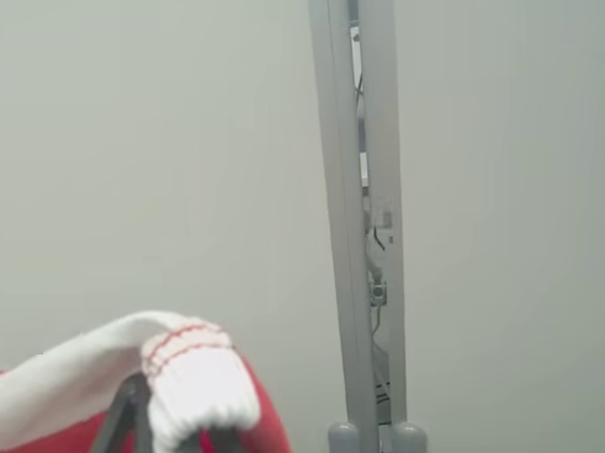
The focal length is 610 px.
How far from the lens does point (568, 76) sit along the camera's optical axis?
23.61 inches

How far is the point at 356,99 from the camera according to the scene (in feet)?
2.123

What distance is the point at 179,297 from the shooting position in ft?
2.414

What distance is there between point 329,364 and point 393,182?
0.219m

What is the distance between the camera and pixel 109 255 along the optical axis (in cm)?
74.6

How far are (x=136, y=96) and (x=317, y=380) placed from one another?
1.282 ft

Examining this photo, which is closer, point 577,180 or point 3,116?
point 577,180

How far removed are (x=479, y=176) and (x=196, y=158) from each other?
0.286 m

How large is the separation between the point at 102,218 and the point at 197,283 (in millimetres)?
145

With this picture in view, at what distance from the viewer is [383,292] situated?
69.3 centimetres

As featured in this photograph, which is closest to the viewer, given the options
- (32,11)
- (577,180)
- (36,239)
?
(577,180)

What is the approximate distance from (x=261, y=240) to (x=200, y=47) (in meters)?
0.213

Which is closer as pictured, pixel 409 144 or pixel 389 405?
pixel 409 144

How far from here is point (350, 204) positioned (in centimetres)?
67.1

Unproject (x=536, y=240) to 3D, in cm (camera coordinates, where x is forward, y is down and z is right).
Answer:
(63.9, 1.7, 21.5)

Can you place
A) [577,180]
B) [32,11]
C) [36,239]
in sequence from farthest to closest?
[36,239]
[32,11]
[577,180]

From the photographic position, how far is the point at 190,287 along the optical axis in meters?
0.733

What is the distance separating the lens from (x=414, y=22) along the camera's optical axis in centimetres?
61.8

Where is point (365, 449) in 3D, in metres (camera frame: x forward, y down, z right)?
(0.738, 0.270, 0.078)

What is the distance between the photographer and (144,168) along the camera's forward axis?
2.313 feet

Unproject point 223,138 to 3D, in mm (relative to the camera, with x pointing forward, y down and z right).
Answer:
(677, -95, -87)

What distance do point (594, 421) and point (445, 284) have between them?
0.671 feet
